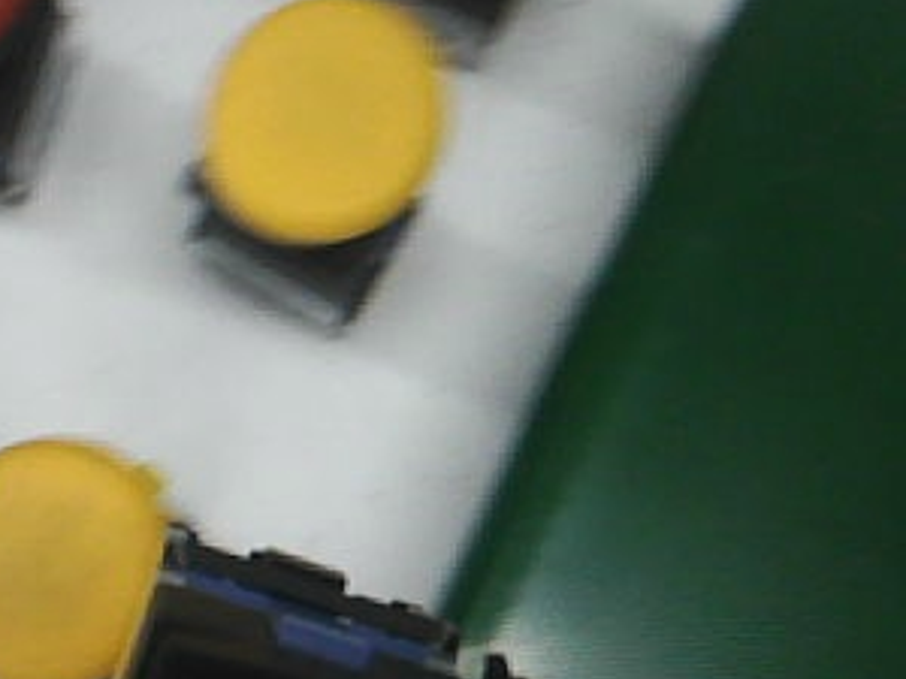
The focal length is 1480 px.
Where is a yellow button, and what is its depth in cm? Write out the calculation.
Pixel: (330, 104)
Endpoints: (213, 105), (440, 134)
Size in the image = √((440 - 213)² + (134 - 105)²) = 229 px
Physical size ≈ 3.6 cm
Distance = focal length × physical size / size in the image = 1480 × 3.6 / 229 = 23.3 cm
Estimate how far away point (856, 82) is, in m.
0.234
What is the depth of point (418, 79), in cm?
23.1
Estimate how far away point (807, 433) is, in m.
0.229
